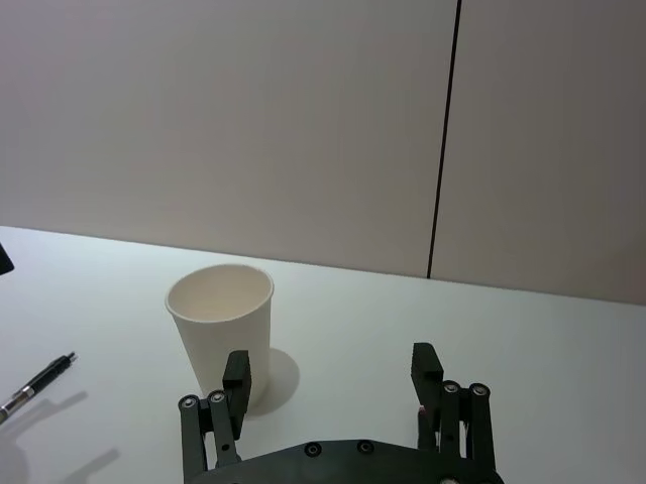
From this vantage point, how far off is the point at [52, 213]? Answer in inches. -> Depth: 26.9 inches.
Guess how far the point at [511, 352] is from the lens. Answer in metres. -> Looks like 0.424 metres.
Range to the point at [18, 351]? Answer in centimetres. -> Looks like 44.1 centimetres.
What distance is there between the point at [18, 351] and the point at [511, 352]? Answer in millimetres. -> My estimate is 543 millimetres.
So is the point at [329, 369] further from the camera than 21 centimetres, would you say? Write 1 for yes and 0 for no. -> 1
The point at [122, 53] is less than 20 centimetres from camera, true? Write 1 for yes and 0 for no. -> 0
